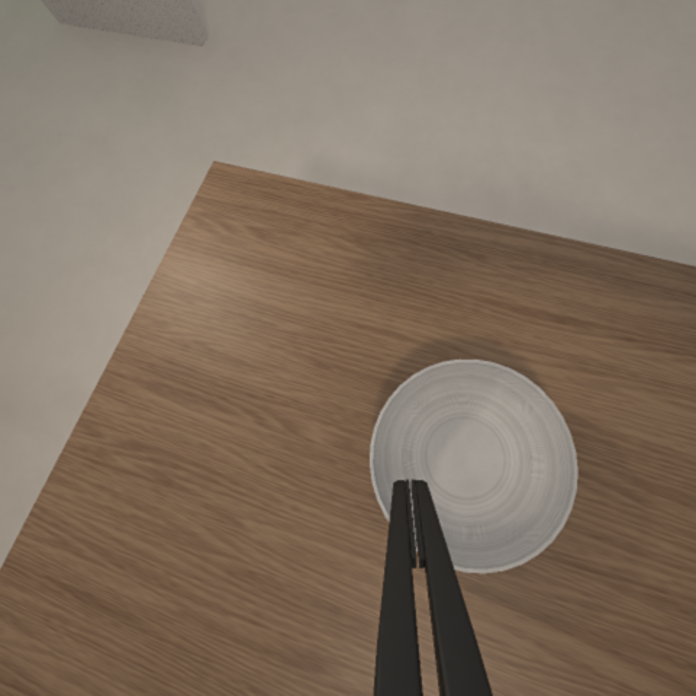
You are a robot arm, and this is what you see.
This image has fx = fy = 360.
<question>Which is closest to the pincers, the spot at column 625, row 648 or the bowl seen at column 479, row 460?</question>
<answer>bowl seen at column 479, row 460</answer>
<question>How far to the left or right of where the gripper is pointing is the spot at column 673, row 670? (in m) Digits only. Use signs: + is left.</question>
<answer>-0.242</answer>
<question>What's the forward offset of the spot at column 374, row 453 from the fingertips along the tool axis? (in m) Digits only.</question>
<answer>0.178</answer>
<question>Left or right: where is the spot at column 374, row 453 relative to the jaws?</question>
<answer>left</answer>
